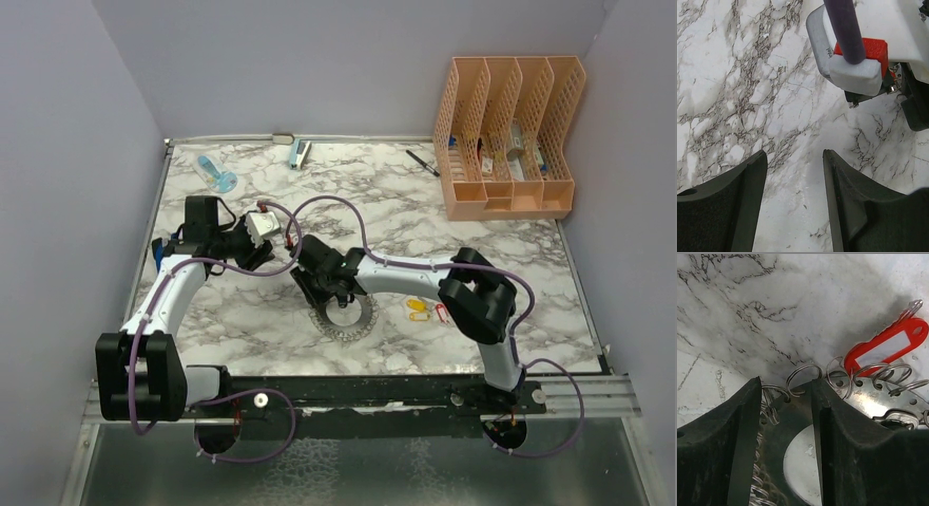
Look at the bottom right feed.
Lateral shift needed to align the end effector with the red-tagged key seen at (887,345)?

0.057 m to the right.

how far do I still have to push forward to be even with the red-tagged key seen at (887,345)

0.015 m.

